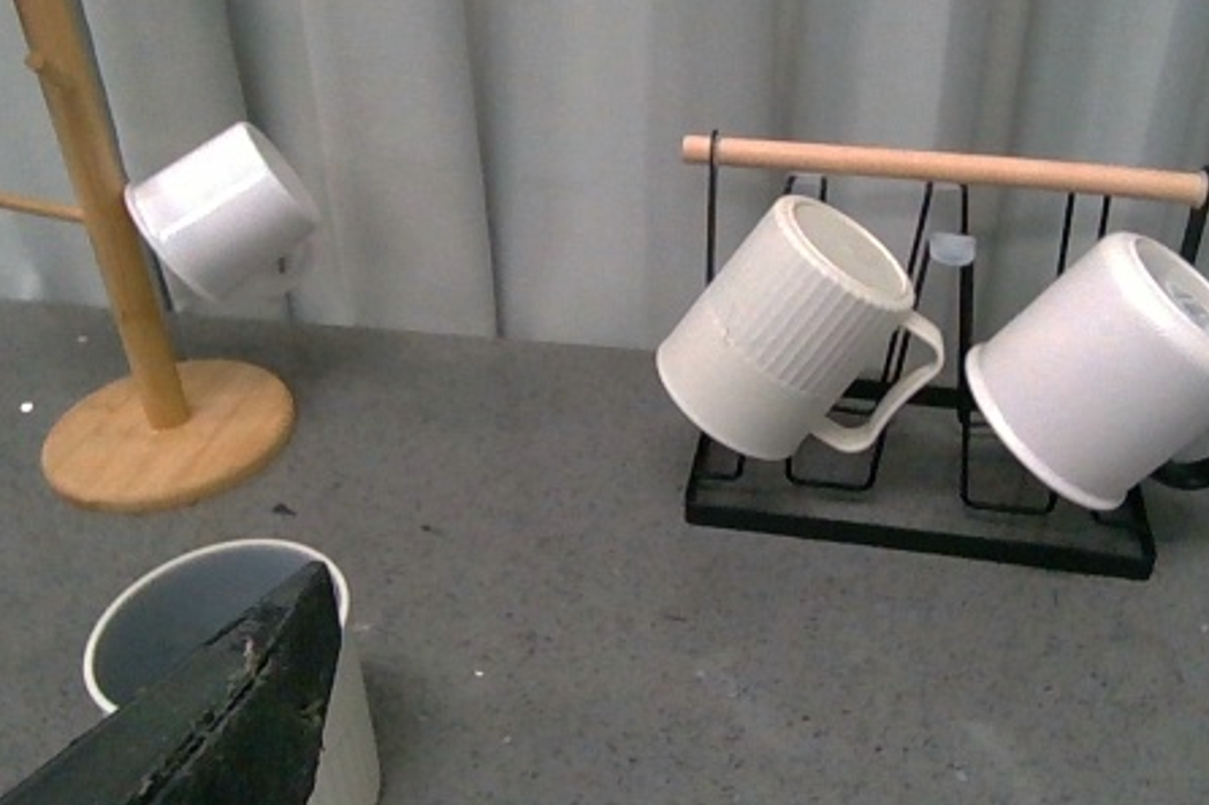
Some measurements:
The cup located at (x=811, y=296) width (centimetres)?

10.6 centimetres

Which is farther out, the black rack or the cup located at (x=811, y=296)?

The black rack

